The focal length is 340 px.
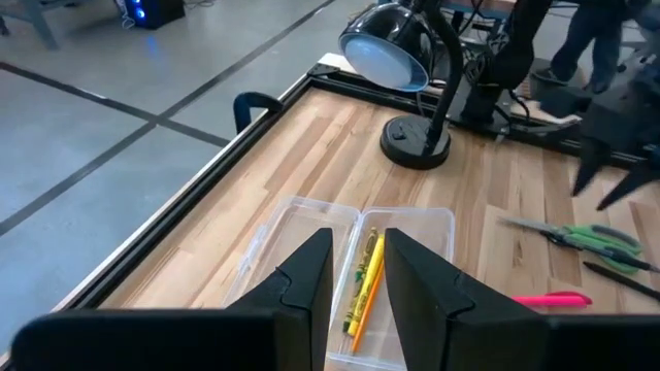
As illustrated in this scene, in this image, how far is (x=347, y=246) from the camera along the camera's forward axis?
0.466m

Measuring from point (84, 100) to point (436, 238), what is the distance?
2653 millimetres

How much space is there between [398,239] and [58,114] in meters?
2.758

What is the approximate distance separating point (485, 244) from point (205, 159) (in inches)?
67.34

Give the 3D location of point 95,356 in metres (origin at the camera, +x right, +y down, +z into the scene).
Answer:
(-0.025, 0.018, 0.035)

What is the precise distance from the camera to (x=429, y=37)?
0.410 m

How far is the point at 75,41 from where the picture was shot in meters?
2.864

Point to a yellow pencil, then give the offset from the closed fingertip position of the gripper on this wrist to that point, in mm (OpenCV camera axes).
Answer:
(363, 291), offset (29, 108, 302)

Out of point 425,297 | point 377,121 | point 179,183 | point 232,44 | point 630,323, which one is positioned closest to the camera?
point 630,323

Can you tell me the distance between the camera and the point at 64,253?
143.4 centimetres

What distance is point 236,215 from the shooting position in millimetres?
493

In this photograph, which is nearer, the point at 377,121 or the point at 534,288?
the point at 534,288

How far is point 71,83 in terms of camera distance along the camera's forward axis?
240.0cm

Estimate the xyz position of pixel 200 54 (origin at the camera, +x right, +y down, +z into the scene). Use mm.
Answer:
(-1113, -1137, 2807)

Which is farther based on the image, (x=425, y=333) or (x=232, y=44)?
(x=232, y=44)

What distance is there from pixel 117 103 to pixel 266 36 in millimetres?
1483

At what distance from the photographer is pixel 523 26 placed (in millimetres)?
522

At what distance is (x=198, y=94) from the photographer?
2.365m
